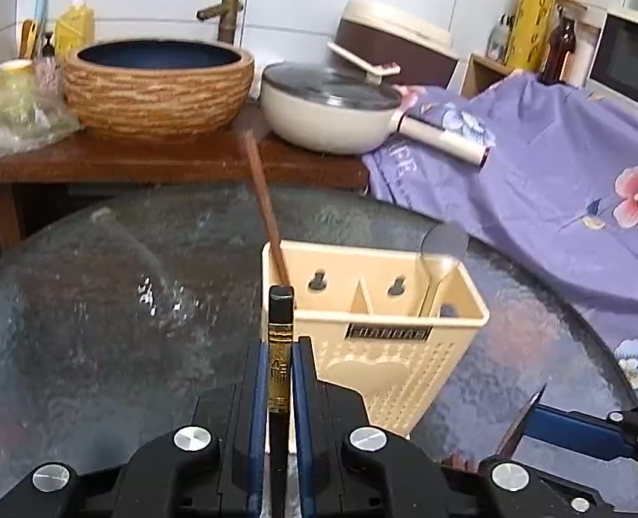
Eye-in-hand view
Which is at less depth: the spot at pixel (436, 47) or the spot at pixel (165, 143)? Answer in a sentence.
From the camera's viewpoint, the closer of the spot at pixel (436, 47) and the spot at pixel (165, 143) is the spot at pixel (165, 143).
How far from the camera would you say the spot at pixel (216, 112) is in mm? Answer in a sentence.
As far as I can tell, the spot at pixel (216, 112) is 778 mm from the camera.
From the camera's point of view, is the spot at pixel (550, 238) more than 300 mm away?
yes
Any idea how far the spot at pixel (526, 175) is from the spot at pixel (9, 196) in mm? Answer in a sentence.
The distance separating the spot at pixel (526, 175) and the spot at pixel (9, 196) is roughly 1002 mm.
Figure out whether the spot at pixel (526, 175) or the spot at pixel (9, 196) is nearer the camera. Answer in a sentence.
Checking the spot at pixel (9, 196) against the spot at pixel (526, 175), the one with less depth is the spot at pixel (9, 196).
